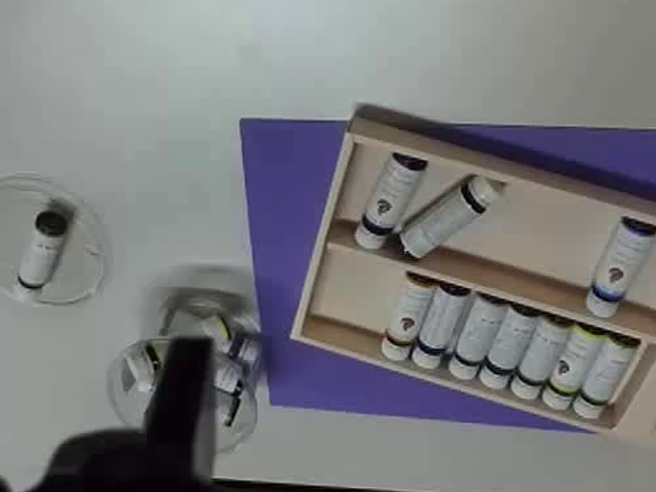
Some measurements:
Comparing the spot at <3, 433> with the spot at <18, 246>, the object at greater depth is the spot at <3, 433>.
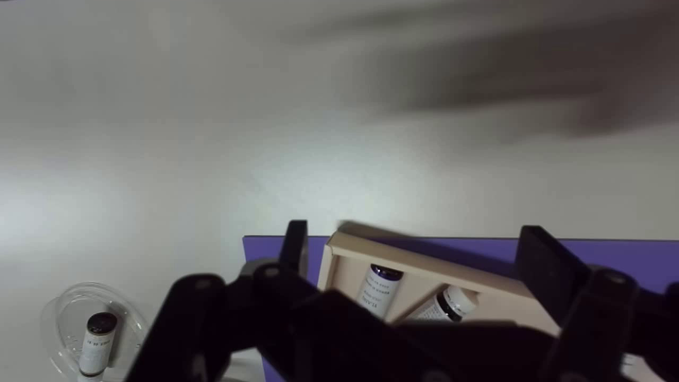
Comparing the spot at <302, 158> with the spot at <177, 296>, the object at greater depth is the spot at <302, 158>.
